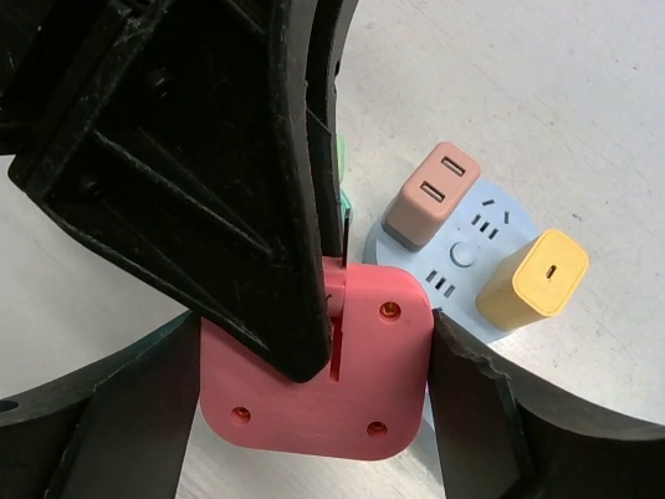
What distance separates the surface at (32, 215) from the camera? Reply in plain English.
Relative to the camera, the surface at (32, 215) sits at a depth of 26.9 centimetres.
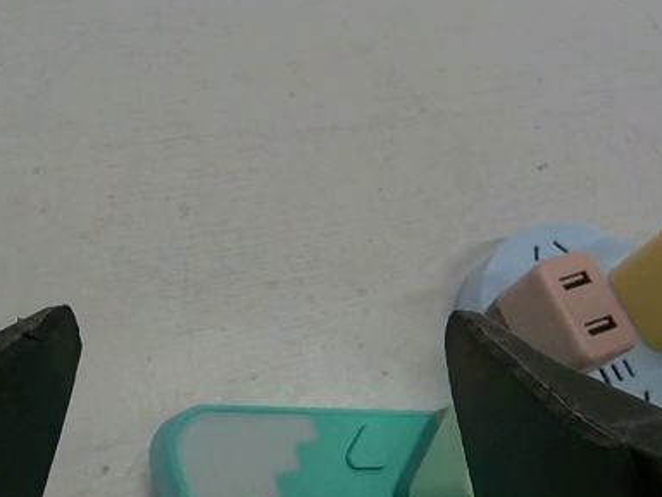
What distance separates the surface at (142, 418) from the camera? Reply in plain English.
Relative to the camera, the surface at (142, 418) sits at a depth of 26.0 centimetres.
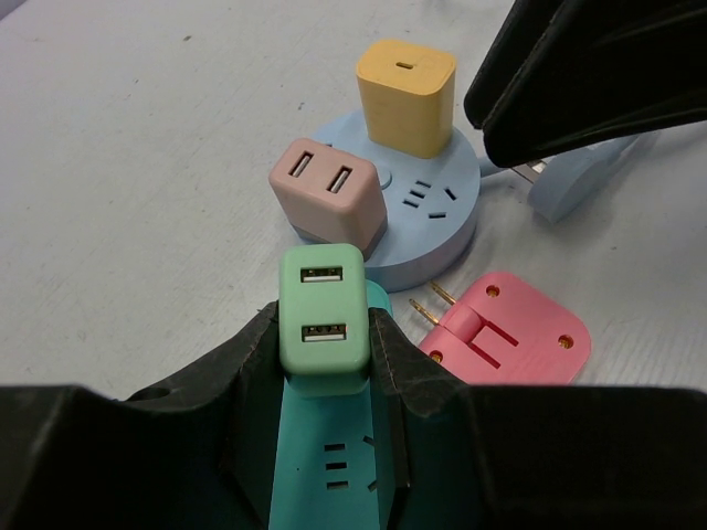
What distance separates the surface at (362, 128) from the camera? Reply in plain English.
Relative to the camera, the surface at (362, 128) sits at a depth of 23.3 centimetres.
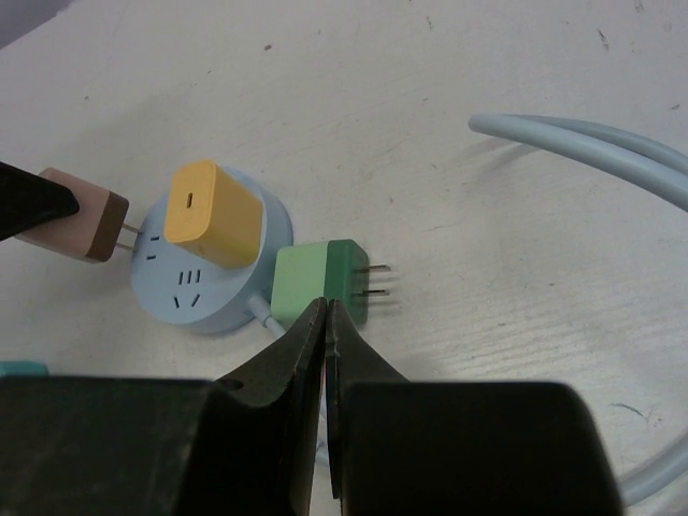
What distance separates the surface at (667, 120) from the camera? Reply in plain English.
Relative to the camera, the surface at (667, 120) sits at a depth of 19.5 centimetres.
